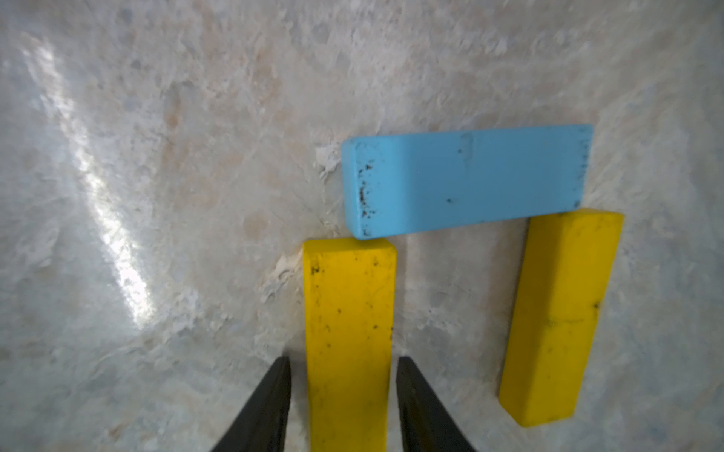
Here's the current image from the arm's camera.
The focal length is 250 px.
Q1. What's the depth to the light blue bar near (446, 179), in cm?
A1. around 8.1 cm

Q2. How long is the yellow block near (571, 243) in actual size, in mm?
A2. around 91 mm

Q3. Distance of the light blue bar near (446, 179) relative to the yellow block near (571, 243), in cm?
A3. around 6.0 cm

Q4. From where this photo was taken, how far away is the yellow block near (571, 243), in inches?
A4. around 3.8 in

